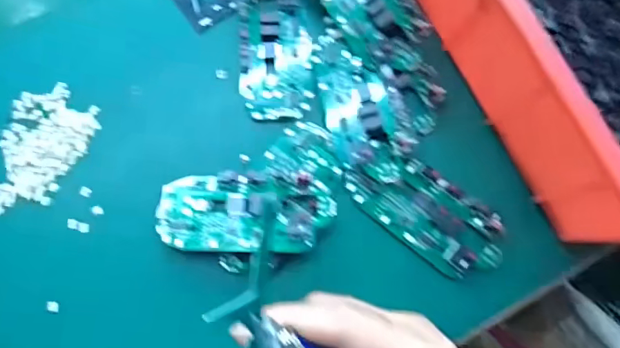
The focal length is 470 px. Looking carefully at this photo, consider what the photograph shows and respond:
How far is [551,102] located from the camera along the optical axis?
0.231 metres

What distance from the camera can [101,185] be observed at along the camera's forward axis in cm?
27.2

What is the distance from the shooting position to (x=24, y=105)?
0.272m

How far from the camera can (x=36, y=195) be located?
26.5 cm

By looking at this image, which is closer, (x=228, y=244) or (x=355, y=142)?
(x=228, y=244)

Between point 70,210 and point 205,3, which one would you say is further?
point 205,3

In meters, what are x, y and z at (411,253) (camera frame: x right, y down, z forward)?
(0.058, 0.046, 0.284)

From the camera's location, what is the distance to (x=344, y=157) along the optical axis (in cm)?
28.6

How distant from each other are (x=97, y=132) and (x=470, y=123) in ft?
0.765

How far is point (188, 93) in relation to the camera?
28.7 centimetres

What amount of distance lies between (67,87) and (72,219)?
8.3cm

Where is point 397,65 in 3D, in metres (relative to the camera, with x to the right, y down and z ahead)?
(0.053, -0.068, 0.290)

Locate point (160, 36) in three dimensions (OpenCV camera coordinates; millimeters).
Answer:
(-97, -89, 291)

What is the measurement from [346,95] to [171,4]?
13.0cm

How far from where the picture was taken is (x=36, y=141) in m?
0.268

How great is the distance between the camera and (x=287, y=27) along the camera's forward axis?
29.7 centimetres

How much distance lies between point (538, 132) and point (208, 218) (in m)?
0.184

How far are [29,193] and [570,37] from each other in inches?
13.62

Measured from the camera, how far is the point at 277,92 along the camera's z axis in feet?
0.949

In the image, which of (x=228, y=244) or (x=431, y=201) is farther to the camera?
(x=431, y=201)

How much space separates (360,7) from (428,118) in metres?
0.081
